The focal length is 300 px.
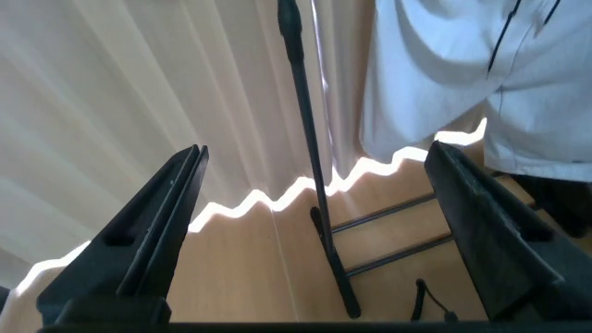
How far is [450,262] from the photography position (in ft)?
3.063

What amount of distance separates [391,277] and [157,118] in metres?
0.830

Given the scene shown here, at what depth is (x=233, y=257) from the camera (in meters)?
1.077

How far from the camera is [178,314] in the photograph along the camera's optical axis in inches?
39.03

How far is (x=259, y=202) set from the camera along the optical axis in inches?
45.98

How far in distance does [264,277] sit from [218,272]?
16.9cm

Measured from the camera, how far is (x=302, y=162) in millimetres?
1051

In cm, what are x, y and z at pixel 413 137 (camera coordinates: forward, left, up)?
(66.8, -27.2, 6.2)

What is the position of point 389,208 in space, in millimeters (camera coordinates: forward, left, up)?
(1075, -351, -157)

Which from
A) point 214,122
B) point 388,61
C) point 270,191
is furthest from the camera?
point 270,191

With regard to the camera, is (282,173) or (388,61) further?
(282,173)

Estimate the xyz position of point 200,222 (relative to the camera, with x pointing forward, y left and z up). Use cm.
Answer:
(116.9, 36.2, -22.5)

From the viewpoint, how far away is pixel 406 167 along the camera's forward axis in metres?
1.165

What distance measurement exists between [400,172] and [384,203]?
0.491ft

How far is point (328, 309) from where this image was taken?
3.003 ft

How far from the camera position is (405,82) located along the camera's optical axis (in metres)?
0.567

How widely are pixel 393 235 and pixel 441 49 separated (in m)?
0.697

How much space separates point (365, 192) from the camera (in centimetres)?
113.4

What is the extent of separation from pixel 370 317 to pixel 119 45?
947 mm

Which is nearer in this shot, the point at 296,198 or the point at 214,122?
the point at 214,122

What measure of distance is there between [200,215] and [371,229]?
0.644 meters

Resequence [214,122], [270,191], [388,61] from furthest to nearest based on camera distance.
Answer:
[270,191]
[214,122]
[388,61]
